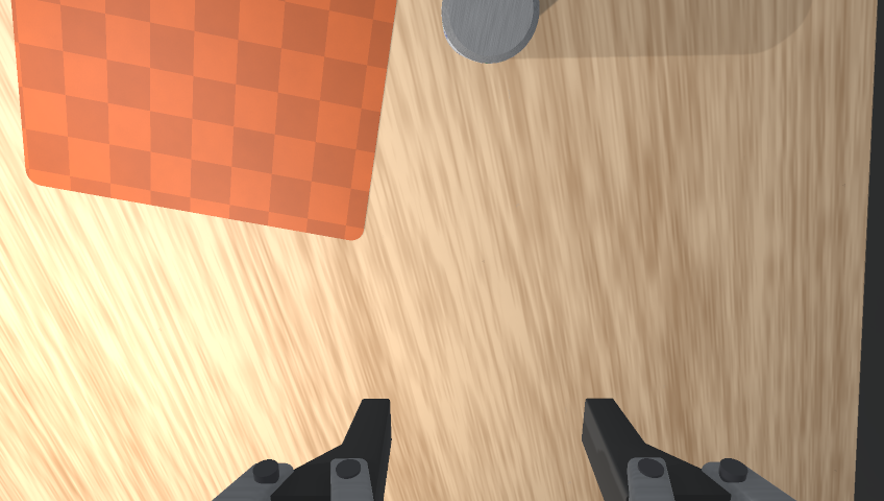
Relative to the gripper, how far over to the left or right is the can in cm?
1.5 centimetres right

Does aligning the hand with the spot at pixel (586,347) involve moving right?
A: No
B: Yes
B

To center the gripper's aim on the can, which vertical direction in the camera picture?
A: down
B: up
B

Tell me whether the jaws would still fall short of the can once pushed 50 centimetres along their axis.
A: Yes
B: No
B

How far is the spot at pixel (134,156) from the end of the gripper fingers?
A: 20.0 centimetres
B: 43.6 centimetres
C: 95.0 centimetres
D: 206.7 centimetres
B

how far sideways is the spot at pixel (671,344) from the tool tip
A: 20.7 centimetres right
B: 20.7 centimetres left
A

